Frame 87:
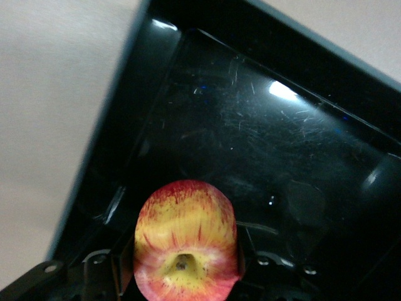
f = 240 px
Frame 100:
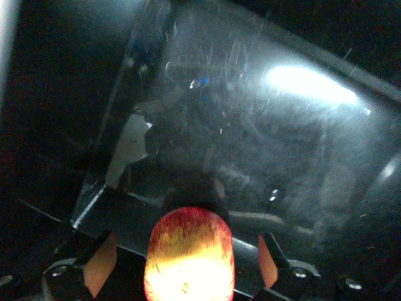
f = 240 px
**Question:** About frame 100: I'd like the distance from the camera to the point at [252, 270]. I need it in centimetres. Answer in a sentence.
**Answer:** It's roughly 23.1 centimeters from the lens.

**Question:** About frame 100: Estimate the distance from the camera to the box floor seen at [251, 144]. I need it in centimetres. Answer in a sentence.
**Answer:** It's about 19.2 centimeters away.

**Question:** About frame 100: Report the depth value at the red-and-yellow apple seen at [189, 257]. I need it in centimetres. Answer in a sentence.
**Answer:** It's about 15.3 centimeters away.

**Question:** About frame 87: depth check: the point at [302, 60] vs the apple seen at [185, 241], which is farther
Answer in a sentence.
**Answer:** The point at [302, 60] is the more distant one.

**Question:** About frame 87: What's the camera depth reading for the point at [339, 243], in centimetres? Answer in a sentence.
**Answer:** The camera is 26.5 centimeters from the point at [339, 243].

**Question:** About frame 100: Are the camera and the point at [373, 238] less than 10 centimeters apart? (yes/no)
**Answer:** No

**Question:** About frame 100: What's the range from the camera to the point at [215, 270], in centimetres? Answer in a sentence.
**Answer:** The point at [215, 270] sits about 15.2 centimeters away.

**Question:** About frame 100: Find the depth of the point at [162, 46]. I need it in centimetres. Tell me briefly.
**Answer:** Looks like 17.0 centimeters.

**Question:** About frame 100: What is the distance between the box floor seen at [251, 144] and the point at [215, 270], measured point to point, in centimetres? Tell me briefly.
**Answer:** Somewhere around 9.5 centimeters.

